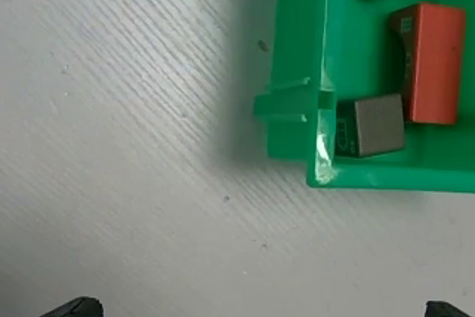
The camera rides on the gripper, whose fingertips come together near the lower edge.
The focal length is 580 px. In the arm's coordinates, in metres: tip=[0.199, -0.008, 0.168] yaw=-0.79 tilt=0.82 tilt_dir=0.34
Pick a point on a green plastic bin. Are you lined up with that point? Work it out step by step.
Green plastic bin: pixel (336, 49)
Spot straight below the gripper: (142, 233)
Error right in the image ≈ 0.063 m
Error up in the image ≈ 0.080 m
Image right, in the arm's axes = (cos(yaw), sin(yaw)) = (cos(-0.79), sin(-0.79)) = (0.704, -0.710)
Image up, in the arm's axes = (-sin(yaw), cos(yaw)) = (0.710, 0.704)
Move = error right × image right + error up × image up = 0.063 × (0.704, -0.710) + 0.080 × (0.710, 0.704) = (0.101, 0.012) m
Goal = tip + move = (0.199, -0.008) + (0.101, 0.012) = (0.300, 0.004) m
Length of the move = √(0.101² + 0.012²) = 0.102 m
Lined up (within 0.02 m)? 0.102 ≥ 0.02, so no
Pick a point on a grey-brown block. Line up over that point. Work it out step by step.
Grey-brown block: pixel (369, 122)
Spot straight below the gripper: (142, 233)
Error right in the image ≈ 0.109 m
Error up in the image ≈ 0.055 m
Image right, in the arm's axes = (cos(yaw), sin(yaw)) = (cos(-0.79), sin(-0.79)) = (0.704, -0.710)
Image up, in the arm's axes = (-sin(yaw), cos(yaw)) = (0.710, 0.704)
Move = error right × image right + error up × image up = 0.109 × (0.704, -0.710) + 0.055 × (0.710, 0.704) = (0.116, -0.039) m
Goal = tip + move = (0.199, -0.008) + (0.116, -0.039) = (0.315, -0.047) m
Length of the move = √(0.116² + (-0.039)²) = 0.122 m
Lined up to begin with (within 0.02 m)? 0.122 ≥ 0.02, so no
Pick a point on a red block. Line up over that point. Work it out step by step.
Red block: pixel (431, 30)
Spot straight below the gripper: (142, 233)
Error right in the image ≈ 0.141 m
Error up in the image ≈ 0.101 m
Image right, in the arm's axes = (cos(yaw), sin(yaw)) = (cos(-0.79), sin(-0.79)) = (0.704, -0.710)
Image up, in the arm's axes = (-sin(yaw), cos(yaw)) = (0.710, 0.704)
Move = error right × image right + error up × image up = 0.141 × (0.704, -0.710) + 0.101 × (0.710, 0.704) = (0.171, -0.029) m
Goal = tip + move = (0.199, -0.008) + (0.171, -0.029) = (0.370, -0.037) m
Length of the move = √(0.171² + (-0.029)²) = 0.173 m
Lined up to begin with (within 0.02 m)? 0.173 ≥ 0.02, so no
